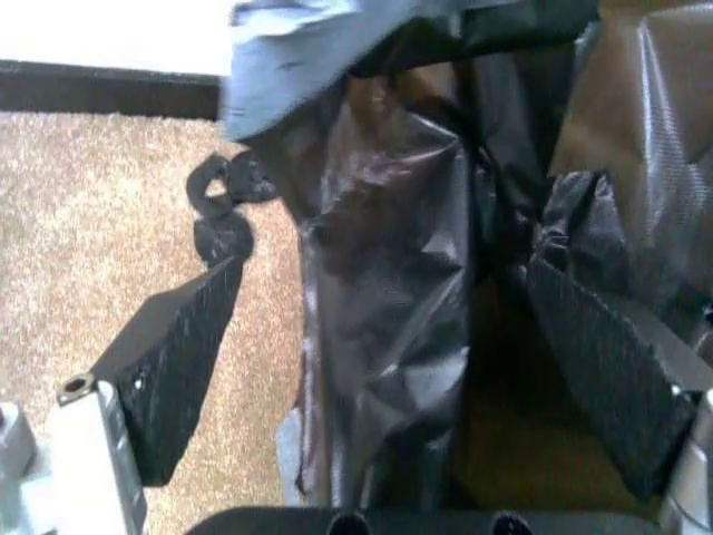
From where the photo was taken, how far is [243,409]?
1.196ft

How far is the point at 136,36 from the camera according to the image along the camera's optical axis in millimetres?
354

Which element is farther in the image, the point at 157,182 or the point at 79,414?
the point at 157,182

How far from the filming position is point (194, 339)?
9.6 centimetres

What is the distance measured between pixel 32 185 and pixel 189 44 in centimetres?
19.8

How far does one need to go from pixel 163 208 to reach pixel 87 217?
0.239 ft

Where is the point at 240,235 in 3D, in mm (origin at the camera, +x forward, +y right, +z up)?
(417, -134, 31)

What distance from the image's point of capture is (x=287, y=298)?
413mm

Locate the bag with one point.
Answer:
(379, 323)

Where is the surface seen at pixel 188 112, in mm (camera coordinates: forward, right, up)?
(428, -200, 144)

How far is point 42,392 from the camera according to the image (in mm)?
319

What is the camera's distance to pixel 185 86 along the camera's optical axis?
0.41 metres

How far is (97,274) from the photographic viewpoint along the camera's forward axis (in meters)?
0.36

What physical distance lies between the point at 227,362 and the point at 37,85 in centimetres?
29.7

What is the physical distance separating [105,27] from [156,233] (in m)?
0.15

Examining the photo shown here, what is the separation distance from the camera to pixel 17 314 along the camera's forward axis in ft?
1.09

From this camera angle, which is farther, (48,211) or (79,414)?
(48,211)
